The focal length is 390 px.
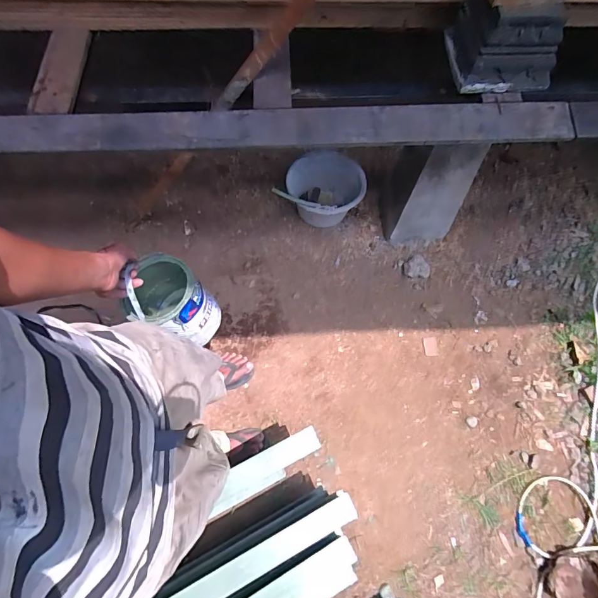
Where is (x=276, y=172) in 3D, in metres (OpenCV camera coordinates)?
(-0.097, -0.544, 1.622)

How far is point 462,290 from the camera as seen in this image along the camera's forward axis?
1.526m

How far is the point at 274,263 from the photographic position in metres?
1.498

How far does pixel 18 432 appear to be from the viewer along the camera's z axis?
9.60 inches

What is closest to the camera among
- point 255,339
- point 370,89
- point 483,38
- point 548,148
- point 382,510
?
point 483,38

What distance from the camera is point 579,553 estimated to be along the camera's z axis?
121.7 cm

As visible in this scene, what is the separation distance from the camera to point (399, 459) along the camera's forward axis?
1.296m

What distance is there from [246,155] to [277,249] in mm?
450

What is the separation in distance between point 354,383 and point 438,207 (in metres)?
0.684

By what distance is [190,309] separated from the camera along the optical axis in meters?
0.849

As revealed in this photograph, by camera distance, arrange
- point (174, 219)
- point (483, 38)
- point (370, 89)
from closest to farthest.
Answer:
point (483, 38)
point (370, 89)
point (174, 219)

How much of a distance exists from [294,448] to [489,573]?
2.359ft

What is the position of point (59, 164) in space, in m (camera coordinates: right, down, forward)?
(-1.024, -0.579, 1.605)

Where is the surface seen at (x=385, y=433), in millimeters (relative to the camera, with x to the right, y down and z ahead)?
(278, 428, 1318)

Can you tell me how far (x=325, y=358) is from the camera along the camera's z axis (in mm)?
1386

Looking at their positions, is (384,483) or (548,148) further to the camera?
(548,148)

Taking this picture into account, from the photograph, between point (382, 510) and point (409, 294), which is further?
point (409, 294)

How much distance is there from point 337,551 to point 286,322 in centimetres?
72.3

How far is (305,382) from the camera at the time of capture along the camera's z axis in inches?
53.73

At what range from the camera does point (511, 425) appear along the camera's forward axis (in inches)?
53.43

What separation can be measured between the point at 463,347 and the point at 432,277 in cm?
27.9

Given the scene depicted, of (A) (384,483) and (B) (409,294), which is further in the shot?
(B) (409,294)

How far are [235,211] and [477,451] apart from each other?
4.016 feet
